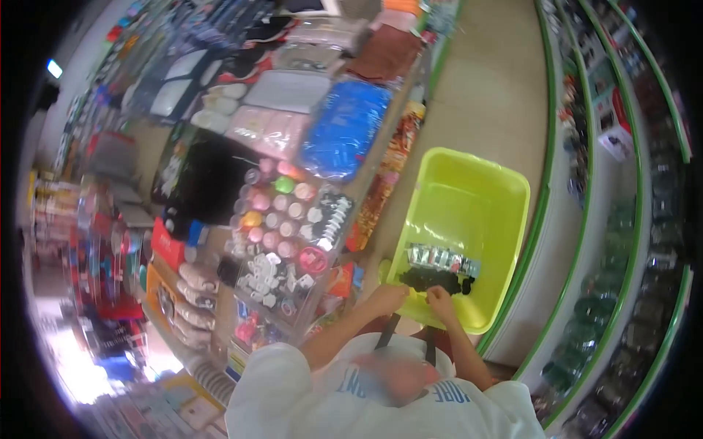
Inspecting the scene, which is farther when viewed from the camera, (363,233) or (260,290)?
(363,233)

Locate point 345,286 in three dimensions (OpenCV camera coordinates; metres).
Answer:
(-0.073, 0.412, 1.221)

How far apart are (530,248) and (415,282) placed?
88.4cm

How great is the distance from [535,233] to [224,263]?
1.71m

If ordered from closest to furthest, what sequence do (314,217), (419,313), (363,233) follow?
(419,313), (314,217), (363,233)

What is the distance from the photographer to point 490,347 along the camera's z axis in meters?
1.05

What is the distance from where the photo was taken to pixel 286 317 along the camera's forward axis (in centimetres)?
71.0

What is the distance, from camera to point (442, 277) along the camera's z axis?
2.850 feet

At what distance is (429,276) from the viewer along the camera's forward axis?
88.4cm

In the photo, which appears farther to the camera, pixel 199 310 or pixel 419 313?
pixel 199 310

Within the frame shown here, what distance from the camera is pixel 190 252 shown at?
825mm

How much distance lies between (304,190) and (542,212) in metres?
1.42

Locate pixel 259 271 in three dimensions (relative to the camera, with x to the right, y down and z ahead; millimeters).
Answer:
(-358, 209, 741)

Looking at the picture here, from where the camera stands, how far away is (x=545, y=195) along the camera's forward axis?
107.9 cm

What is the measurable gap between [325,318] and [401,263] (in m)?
0.65

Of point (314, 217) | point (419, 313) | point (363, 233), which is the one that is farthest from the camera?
point (363, 233)

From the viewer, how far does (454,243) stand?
0.88 meters

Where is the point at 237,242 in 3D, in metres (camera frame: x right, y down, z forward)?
(-0.476, 0.112, 0.789)

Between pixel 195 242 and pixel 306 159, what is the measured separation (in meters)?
0.67

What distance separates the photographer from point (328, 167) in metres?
0.70

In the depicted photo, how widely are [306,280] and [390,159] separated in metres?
0.84

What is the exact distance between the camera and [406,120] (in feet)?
4.07
